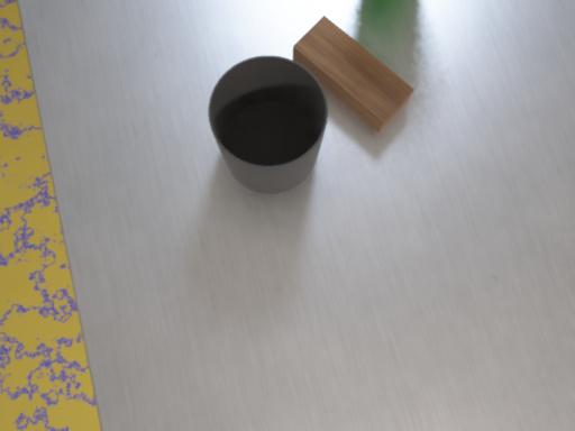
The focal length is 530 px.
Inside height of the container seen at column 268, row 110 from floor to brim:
6.9cm
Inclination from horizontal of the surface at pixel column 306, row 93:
89 deg
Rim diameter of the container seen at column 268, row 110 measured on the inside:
7.5cm
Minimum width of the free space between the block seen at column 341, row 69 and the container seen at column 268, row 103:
3.0cm
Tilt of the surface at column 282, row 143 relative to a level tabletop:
0 deg
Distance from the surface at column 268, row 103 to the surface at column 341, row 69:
6.2cm
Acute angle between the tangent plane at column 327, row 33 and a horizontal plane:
0 deg
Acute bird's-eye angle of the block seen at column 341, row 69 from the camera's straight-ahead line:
50 deg
